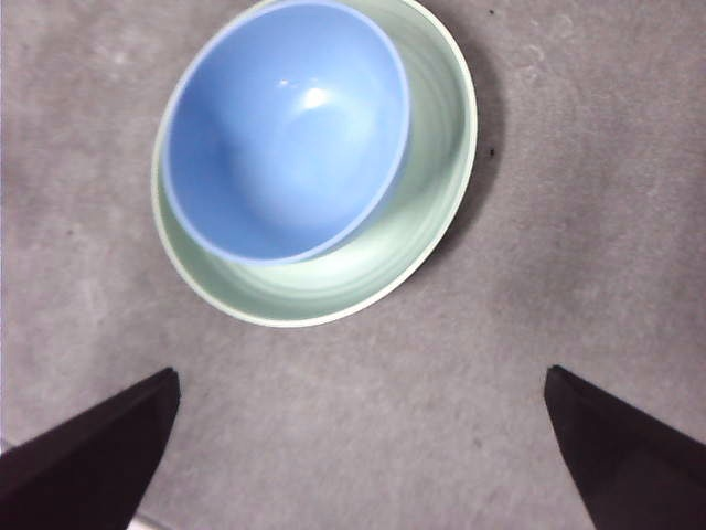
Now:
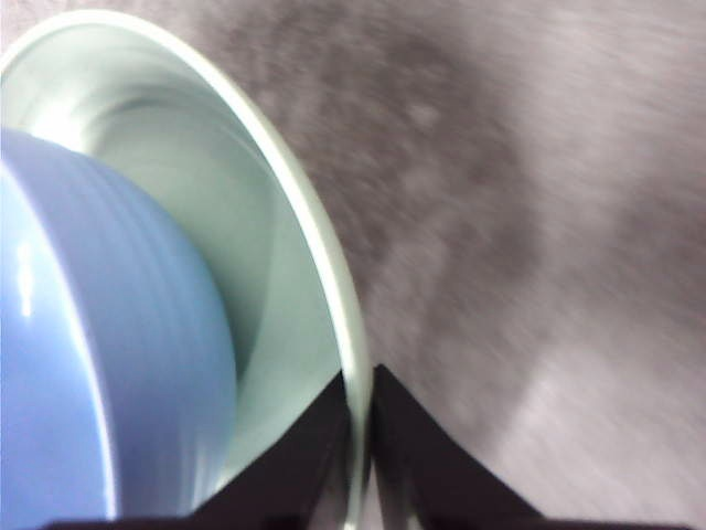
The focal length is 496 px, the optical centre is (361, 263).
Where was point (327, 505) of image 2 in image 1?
on the gripper
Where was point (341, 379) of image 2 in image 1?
on the gripper
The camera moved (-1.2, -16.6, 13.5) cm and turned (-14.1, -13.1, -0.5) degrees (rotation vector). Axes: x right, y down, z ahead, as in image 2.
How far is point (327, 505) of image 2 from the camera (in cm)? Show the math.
In image 1: it moves with the camera, so can't triangulate
Depth by eye ≈ 8.2 cm
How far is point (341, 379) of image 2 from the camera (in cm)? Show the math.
In image 1: it moves with the camera, so can't triangulate
Depth by eye ≈ 11.4 cm
